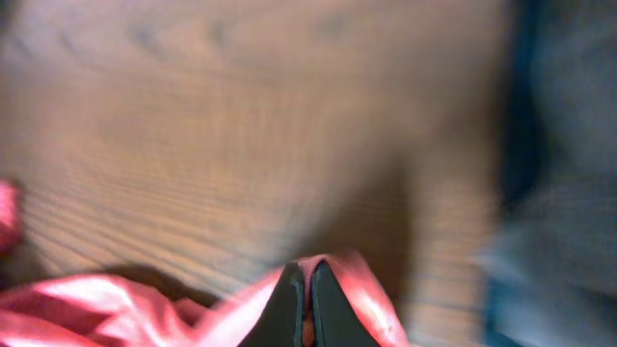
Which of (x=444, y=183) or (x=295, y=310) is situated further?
(x=444, y=183)

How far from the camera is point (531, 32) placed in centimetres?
20.9

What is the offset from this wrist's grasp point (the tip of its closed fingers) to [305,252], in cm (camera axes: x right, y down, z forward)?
(0.0, 2.7, 14.6)

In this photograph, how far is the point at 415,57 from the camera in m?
0.233

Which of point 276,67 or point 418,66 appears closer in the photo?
point 418,66

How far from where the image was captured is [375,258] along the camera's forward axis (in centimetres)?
22.5

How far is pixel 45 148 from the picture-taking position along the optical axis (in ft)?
1.117

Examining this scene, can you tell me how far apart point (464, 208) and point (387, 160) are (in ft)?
0.201

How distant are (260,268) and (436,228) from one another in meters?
0.136

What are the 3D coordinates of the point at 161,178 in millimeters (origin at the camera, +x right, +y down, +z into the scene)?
(-134, 6, 290)

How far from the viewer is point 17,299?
11.97 inches

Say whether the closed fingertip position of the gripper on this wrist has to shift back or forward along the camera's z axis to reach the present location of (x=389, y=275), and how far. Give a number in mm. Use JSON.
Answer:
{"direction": "forward", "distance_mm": 126}

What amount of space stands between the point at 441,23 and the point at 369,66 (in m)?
0.059

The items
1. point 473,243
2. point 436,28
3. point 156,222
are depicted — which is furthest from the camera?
point 156,222

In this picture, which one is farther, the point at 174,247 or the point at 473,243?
the point at 174,247

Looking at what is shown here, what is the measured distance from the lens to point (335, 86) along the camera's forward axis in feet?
0.820

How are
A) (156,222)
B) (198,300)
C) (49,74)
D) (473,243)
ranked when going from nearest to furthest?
(473,243)
(198,300)
(156,222)
(49,74)

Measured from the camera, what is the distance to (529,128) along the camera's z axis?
203mm

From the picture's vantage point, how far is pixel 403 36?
0.238m

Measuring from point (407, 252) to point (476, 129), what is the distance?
98 millimetres

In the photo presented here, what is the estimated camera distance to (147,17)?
1.049 feet

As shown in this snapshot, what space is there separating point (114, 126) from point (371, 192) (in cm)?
26.4

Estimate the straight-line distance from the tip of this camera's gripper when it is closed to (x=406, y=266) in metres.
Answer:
0.146

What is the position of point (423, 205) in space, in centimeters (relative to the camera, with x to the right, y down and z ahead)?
(8.3, 2.4, 22.0)

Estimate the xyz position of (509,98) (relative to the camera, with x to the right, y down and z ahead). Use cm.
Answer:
(13.9, -5.0, 21.1)

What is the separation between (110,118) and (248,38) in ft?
0.545

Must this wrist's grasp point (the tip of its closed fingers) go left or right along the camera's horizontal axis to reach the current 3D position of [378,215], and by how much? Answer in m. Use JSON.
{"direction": "right", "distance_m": 0.053}
